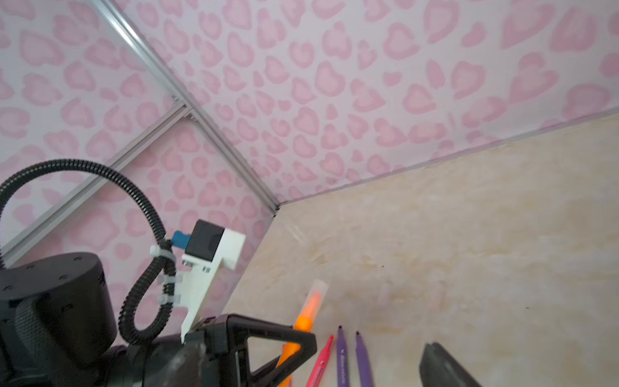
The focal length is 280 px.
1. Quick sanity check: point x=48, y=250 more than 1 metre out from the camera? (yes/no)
No
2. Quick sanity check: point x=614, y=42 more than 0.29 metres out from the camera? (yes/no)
Yes
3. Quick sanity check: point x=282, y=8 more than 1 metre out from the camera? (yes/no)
No
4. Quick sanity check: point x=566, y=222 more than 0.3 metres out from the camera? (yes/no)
Yes
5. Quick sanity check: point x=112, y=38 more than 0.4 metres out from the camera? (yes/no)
Yes
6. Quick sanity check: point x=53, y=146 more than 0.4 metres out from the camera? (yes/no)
Yes
